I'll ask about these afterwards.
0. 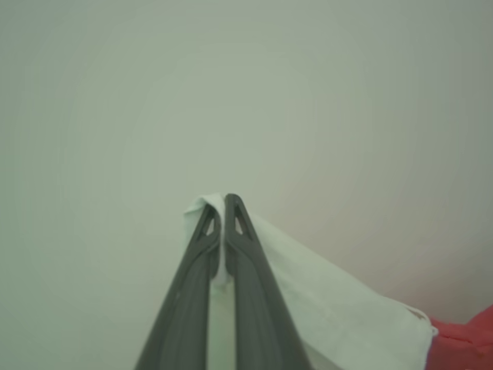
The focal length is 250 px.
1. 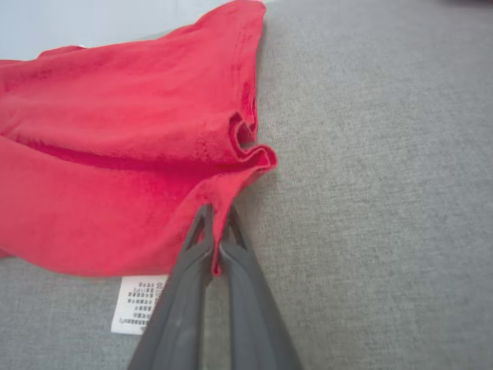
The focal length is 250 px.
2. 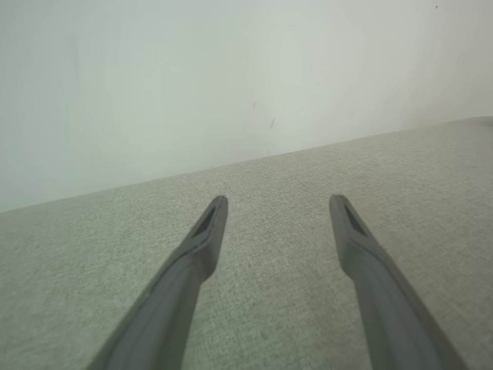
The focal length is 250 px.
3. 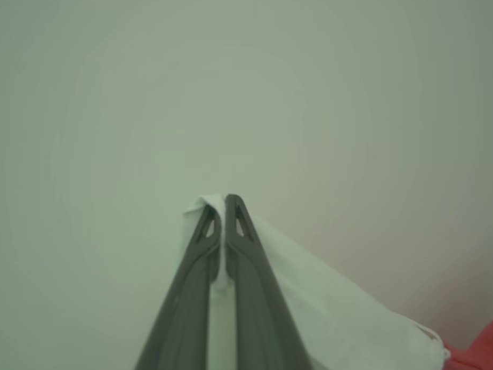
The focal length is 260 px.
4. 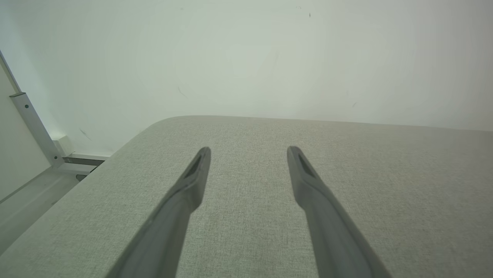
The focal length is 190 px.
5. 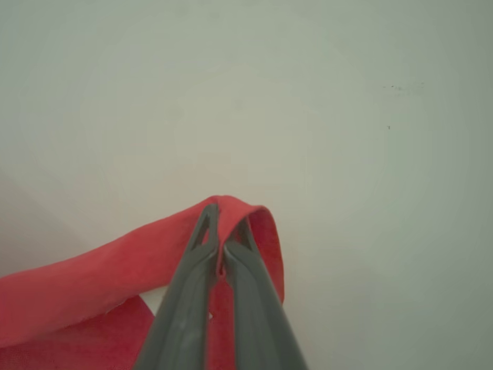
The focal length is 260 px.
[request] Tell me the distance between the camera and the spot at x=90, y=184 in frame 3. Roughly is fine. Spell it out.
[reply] twenty-six centimetres
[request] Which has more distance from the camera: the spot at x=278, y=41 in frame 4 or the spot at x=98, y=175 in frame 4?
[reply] the spot at x=278, y=41 in frame 4
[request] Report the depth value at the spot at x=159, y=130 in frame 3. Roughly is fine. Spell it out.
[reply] twenty-eight centimetres
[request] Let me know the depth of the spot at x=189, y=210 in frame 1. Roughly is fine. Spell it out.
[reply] twelve centimetres
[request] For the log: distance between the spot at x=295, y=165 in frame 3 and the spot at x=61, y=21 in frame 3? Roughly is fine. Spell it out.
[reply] thirty-two centimetres
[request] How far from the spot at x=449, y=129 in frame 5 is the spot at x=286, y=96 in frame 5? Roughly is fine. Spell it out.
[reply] thirteen centimetres
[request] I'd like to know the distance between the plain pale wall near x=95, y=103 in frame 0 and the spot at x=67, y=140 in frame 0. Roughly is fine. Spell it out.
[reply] five centimetres
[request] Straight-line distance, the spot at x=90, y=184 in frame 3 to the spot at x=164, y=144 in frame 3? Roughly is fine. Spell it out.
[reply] nine centimetres
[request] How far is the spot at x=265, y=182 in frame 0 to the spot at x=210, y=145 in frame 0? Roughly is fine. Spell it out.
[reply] nine centimetres
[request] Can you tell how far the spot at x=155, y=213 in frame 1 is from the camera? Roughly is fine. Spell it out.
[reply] thirteen centimetres
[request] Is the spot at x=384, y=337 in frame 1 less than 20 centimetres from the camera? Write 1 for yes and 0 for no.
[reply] 1
